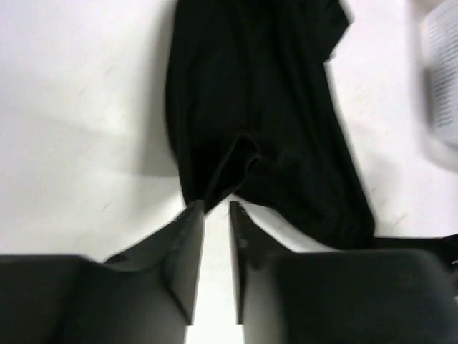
Q: Moving forward 20 cm along where it's aimed, does the hand stay short of the black cloth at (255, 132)?
(A) Yes
(B) No
A: (B)
Q: Where does the black cloth sit, left or right, with respect to the gripper?
(A) left
(B) right
A: (B)
